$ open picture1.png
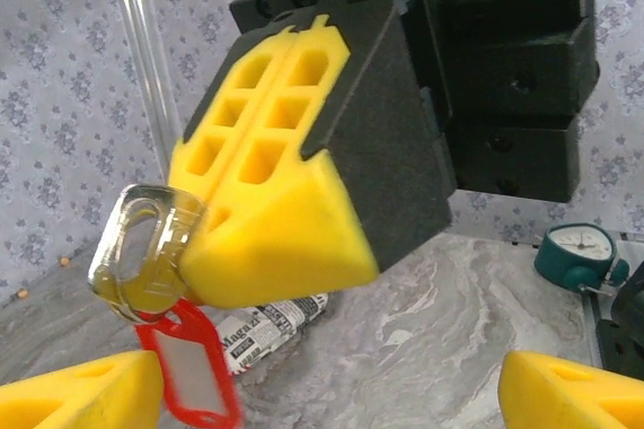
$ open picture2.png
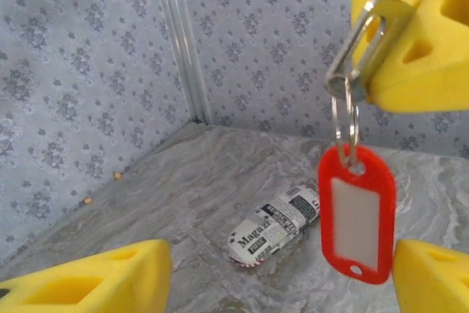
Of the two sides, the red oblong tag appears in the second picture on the right.
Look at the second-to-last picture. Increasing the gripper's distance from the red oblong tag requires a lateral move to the right.
